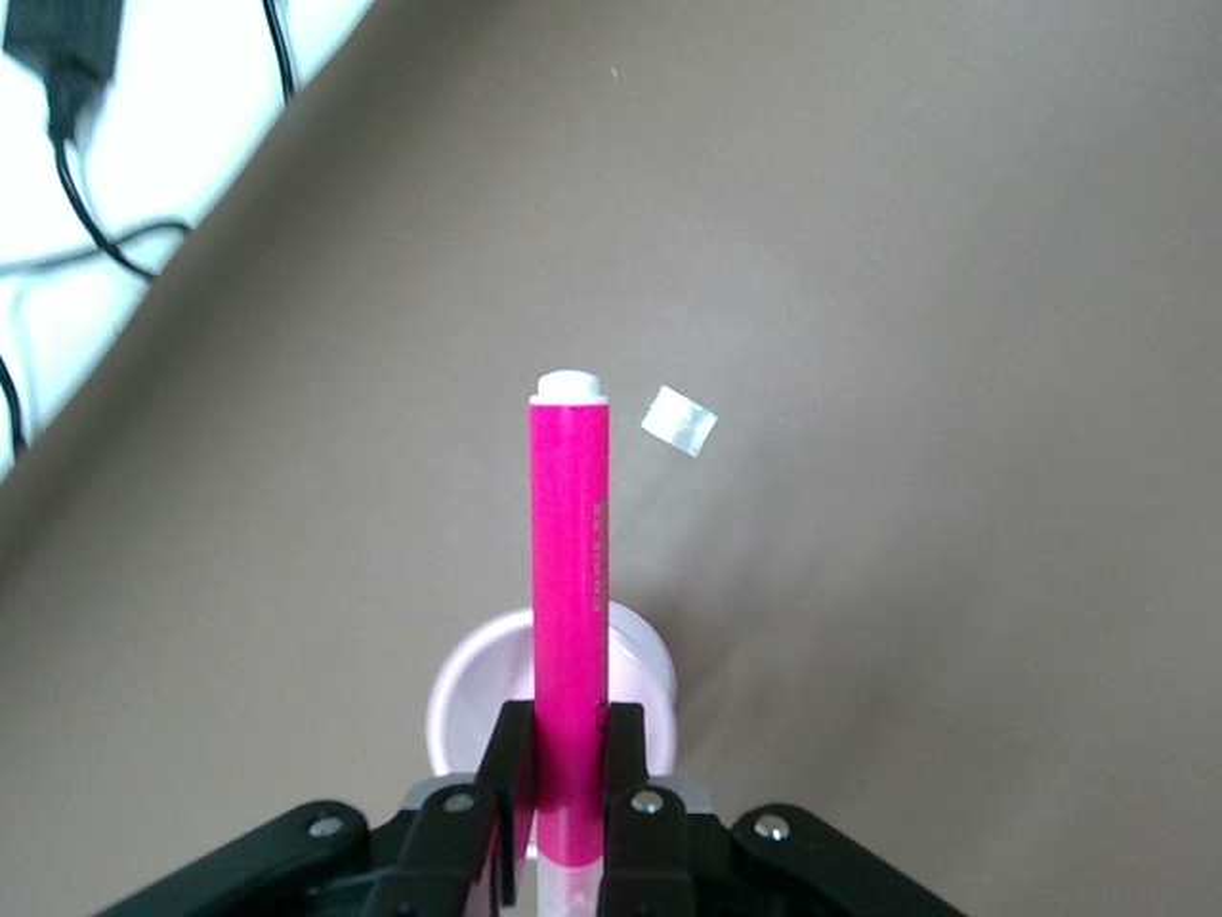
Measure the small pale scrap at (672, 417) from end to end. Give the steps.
Physical size ≈ 3.1 cm
Edge pixels: (652, 406), (707, 436)
Size in pixels = sqrt((707 - 652)^2 + (436 - 406)^2) = 63 px
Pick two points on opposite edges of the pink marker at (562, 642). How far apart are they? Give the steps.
Physical size ≈ 1.3 cm
Edge pixels: (535, 642), (606, 642)
Size in pixels = 606 - 535 = 71 px
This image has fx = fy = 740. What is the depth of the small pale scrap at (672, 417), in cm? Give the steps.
Depth = focal length * physical size / size in pixels = 740 * 3.1 / 63 = 36.4 cm
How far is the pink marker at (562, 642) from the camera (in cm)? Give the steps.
Depth = focal length * physical size / size in pixels = 740 * 1.3 / 71 = 13.5 cm
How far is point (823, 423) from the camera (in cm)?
36.2
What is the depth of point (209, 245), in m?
0.407
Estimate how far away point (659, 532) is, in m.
0.366
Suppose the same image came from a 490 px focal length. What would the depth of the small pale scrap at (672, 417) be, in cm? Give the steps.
Depth = focal length * physical size / size in pixels = 490 * 3.1 / 63 = 24.1 cm
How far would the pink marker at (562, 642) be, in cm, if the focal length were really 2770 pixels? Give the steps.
Depth = focal length * physical size / size in pixels = 2770 * 1.3 / 71 = 50.7 cm
